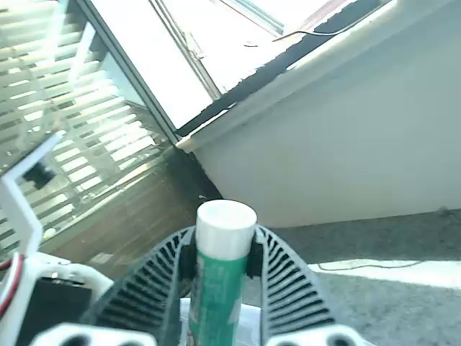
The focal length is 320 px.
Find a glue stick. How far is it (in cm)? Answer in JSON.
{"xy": [225, 231], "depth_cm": 10.9}
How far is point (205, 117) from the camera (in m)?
0.615
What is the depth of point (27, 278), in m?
0.137
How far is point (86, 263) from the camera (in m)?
0.637
